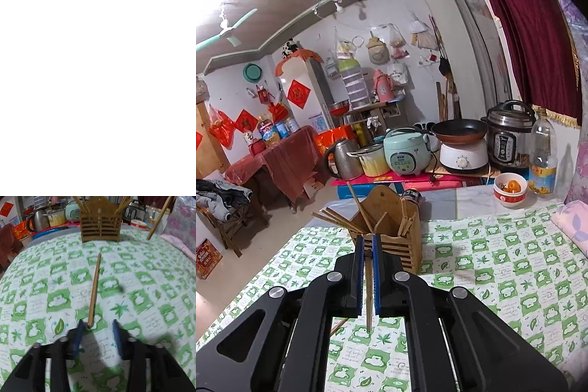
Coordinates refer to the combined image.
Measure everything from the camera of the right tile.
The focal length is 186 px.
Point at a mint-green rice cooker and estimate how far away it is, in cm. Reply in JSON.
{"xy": [407, 153], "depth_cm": 76.7}
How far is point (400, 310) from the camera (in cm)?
6.6
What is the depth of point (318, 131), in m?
2.33
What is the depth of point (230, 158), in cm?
190.5
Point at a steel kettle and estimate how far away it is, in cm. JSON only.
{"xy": [343, 161], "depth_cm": 98.9}
